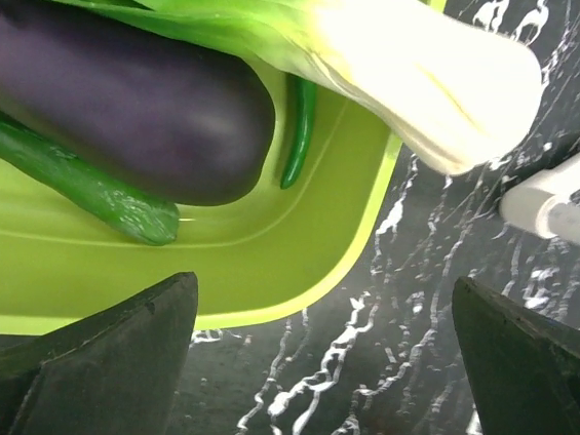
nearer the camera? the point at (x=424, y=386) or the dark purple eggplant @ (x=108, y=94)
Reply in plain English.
That would be the dark purple eggplant @ (x=108, y=94).
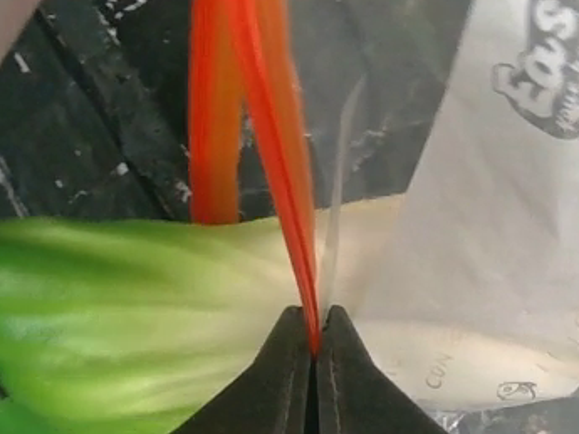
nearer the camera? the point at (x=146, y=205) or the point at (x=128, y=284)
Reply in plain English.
That would be the point at (x=128, y=284).
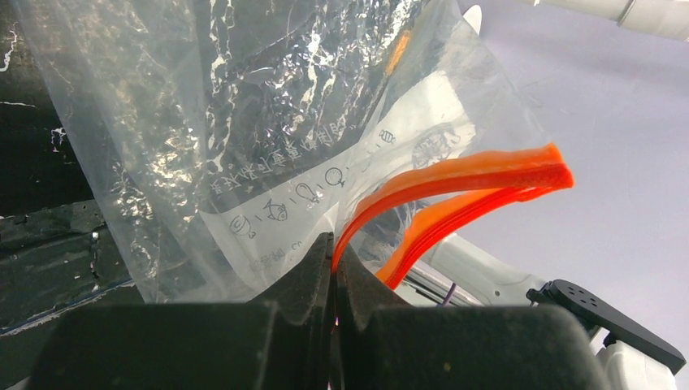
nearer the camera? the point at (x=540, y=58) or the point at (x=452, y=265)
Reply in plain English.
That would be the point at (x=452, y=265).
